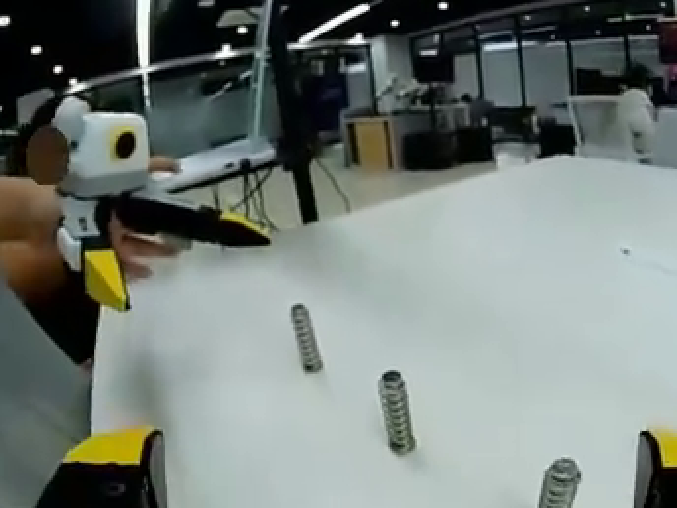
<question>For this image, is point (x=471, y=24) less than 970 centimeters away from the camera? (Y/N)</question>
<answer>Y</answer>
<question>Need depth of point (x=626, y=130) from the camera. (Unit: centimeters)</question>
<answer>191.3 centimeters</answer>
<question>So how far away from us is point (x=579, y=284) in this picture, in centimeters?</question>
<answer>38.9 centimeters</answer>
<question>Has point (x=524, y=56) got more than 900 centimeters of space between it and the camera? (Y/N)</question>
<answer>N</answer>
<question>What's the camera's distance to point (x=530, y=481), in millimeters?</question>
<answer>190 millimeters</answer>
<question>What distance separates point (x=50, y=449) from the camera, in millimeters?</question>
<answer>252 millimeters</answer>
